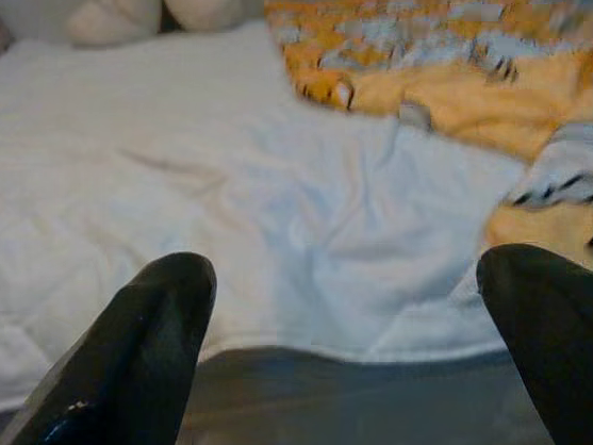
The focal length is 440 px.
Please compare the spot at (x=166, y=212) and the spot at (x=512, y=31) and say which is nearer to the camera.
The spot at (x=166, y=212)
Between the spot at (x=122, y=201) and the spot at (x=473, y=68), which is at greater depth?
The spot at (x=473, y=68)
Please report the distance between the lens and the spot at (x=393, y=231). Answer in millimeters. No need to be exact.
About 374 mm
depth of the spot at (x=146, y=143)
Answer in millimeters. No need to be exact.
About 581 mm
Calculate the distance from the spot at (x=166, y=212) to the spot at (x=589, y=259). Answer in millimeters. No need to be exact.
About 368 mm
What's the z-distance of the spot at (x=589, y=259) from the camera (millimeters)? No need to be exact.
About 320 mm
